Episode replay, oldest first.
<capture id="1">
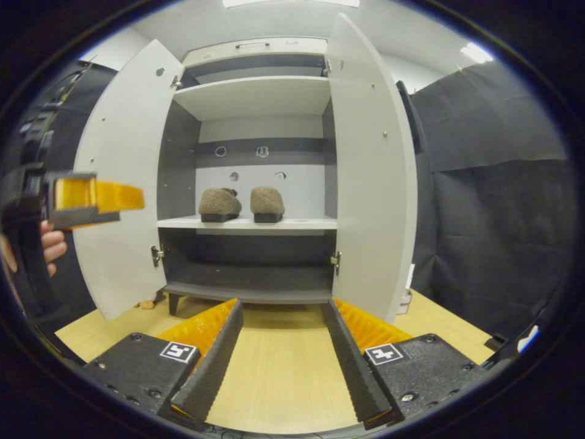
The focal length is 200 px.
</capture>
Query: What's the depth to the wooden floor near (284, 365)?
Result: 29.8cm
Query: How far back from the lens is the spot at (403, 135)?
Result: 16.0cm
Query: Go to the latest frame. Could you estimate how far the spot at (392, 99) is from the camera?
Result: 15.7cm
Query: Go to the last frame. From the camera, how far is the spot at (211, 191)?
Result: 41.8cm
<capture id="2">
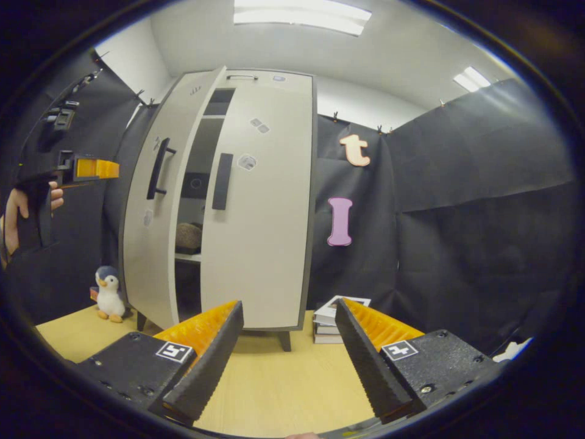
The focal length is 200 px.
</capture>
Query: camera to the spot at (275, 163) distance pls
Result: 48.4cm
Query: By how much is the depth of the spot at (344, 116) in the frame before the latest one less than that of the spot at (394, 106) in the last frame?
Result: 116.5cm
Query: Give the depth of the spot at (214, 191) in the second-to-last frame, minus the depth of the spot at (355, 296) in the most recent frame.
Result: -66.8cm
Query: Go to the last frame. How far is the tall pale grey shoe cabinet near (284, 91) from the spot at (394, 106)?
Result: 169.4cm
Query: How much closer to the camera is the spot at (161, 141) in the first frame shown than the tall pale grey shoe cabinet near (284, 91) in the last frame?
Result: 11.4cm
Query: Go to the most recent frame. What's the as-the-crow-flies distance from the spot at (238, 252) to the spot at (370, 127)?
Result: 147.2cm
